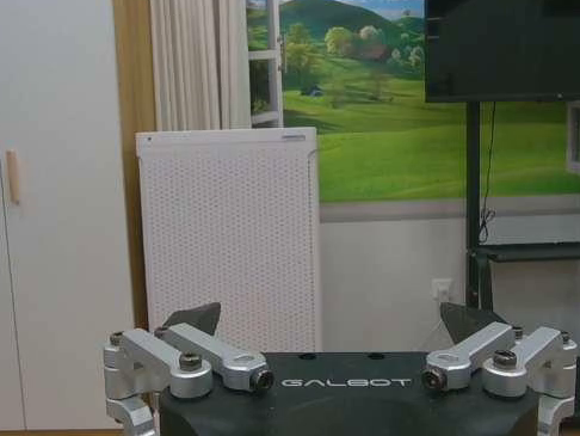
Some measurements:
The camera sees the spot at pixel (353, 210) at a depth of 1964 millimetres.
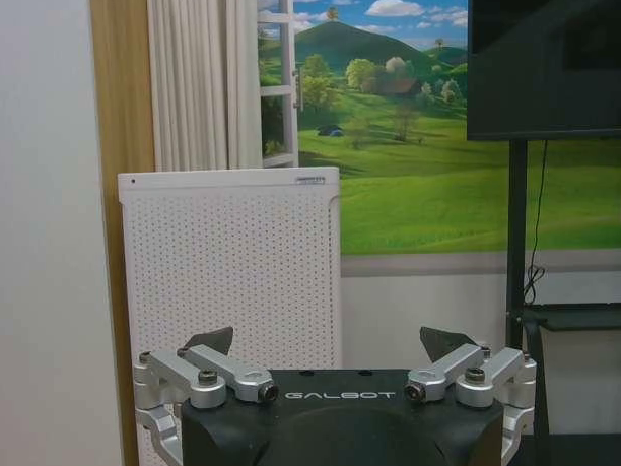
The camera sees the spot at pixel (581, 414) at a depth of 1514 millimetres.
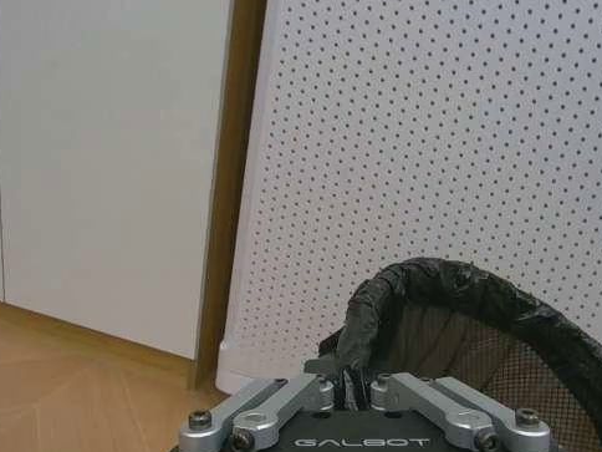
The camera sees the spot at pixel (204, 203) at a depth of 768 millimetres.
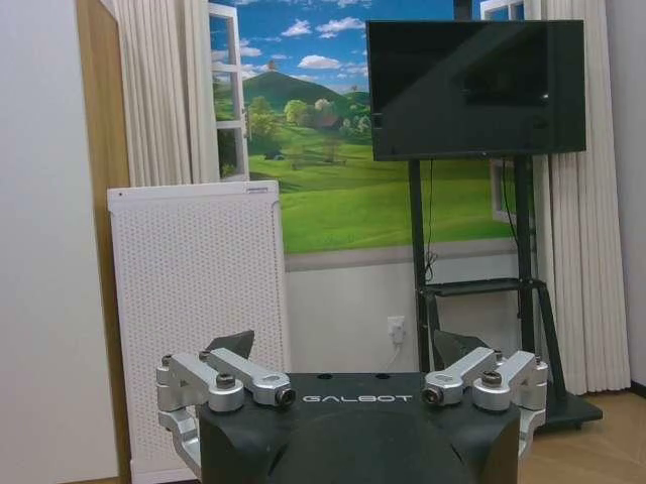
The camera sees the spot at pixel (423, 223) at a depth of 1908 millimetres.
